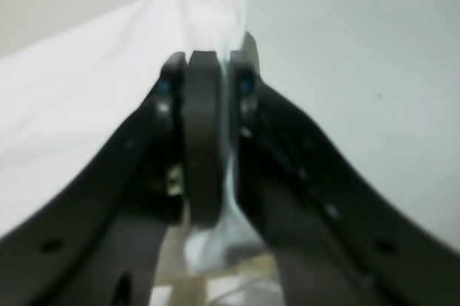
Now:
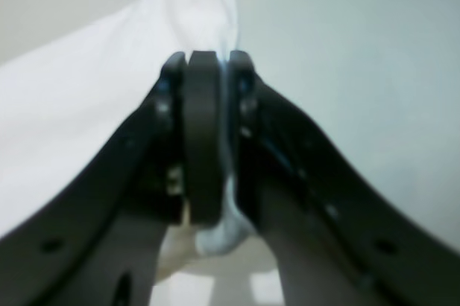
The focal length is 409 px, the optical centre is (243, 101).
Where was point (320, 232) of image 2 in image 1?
on the gripper
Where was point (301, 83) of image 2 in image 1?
hidden
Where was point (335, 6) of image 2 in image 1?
[414, 123]
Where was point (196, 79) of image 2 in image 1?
on the gripper
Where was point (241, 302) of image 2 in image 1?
out of view
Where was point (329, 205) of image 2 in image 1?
on the gripper
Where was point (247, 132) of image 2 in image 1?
on the gripper
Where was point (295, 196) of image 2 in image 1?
on the gripper
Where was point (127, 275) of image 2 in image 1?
on the gripper
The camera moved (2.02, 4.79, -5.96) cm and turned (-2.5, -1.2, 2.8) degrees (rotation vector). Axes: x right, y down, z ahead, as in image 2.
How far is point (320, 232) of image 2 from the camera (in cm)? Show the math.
Same point in image 1: it moves with the camera, so can't triangulate
Depth by eye ≈ 6.5 cm
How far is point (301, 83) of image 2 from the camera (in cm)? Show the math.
Same point in image 1: hidden, so can't triangulate
Depth by eye ≈ 20.3 cm
